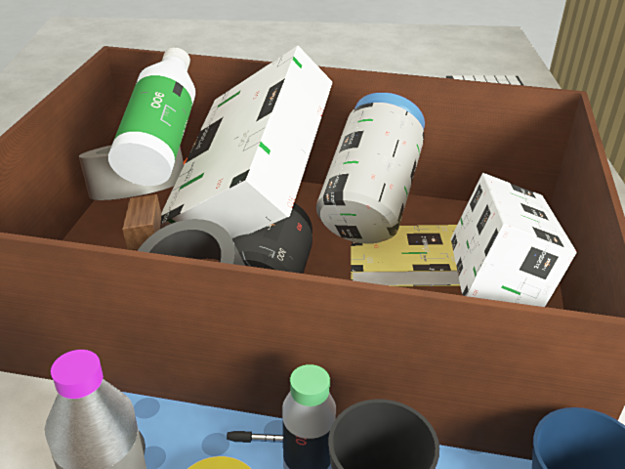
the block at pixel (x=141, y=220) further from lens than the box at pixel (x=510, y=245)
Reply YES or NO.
YES
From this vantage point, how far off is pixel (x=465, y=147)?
about 86.6 centimeters
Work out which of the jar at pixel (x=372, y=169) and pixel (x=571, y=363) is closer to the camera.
pixel (x=571, y=363)
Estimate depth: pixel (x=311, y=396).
about 51.2 centimeters
